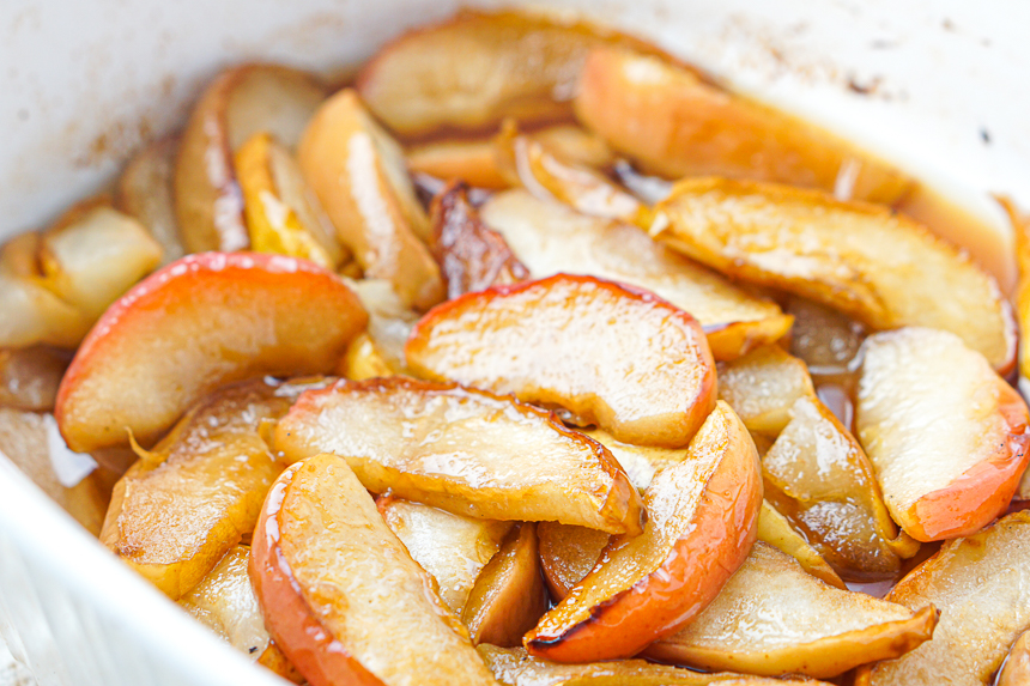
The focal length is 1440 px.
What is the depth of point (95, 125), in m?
0.328
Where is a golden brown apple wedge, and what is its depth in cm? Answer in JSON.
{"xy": [840, 257], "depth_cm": 29.5}
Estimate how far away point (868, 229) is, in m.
0.301
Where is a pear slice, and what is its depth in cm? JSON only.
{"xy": [464, 453], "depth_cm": 24.4}
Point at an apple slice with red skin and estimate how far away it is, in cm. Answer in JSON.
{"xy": [379, 625], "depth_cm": 21.7}
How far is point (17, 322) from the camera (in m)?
0.289
